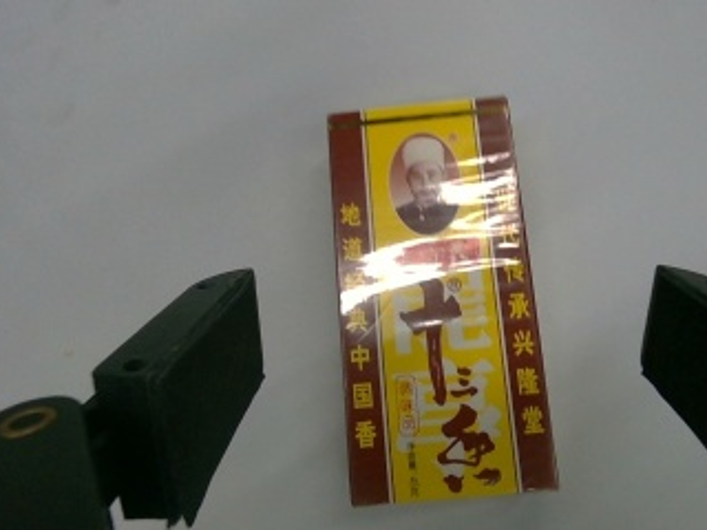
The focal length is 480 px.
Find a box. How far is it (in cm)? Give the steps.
Pixel: (449, 425)
Edge pixels: (417, 106), (455, 497)
Size in pixels = √((455 − 417)² + (497 − 106)²) = 393 px
Physical size ≈ 11.8 cm
Distance = focal length × physical size / size in pixels = 480 × 11.8 / 393 = 14.4 cm
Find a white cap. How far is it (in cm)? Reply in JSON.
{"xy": [423, 149], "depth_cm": 15.2}
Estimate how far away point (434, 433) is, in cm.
13.6
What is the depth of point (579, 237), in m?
0.168
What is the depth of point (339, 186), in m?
0.150
